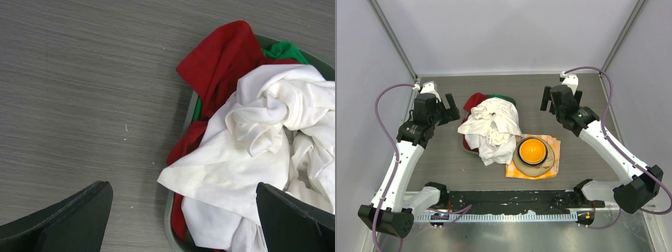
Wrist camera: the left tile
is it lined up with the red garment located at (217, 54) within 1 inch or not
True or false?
false
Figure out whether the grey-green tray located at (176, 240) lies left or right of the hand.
left
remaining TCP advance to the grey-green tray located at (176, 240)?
1.9 inches
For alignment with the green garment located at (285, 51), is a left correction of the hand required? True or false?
false
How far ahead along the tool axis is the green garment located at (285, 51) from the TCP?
11.3 inches
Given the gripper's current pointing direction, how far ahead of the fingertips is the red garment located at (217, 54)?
9.6 inches
